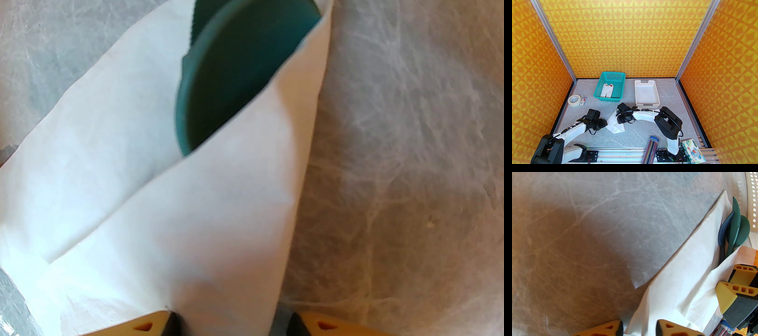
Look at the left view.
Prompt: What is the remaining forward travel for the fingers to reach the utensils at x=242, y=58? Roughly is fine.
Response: 1cm

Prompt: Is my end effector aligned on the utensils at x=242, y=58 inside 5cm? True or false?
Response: False

